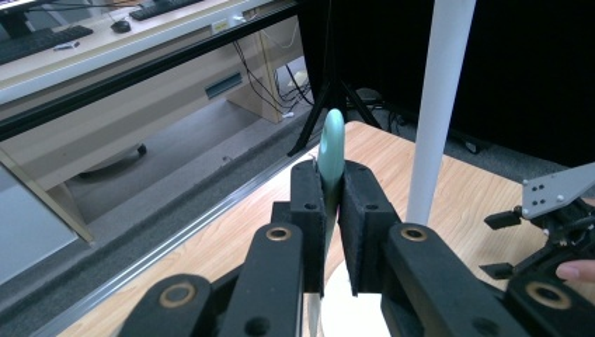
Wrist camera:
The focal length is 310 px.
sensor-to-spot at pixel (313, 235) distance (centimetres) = 8
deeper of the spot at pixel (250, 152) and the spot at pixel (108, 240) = spot at pixel (250, 152)
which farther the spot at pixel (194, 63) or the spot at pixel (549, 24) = spot at pixel (194, 63)
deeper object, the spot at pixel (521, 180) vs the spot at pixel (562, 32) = spot at pixel (521, 180)
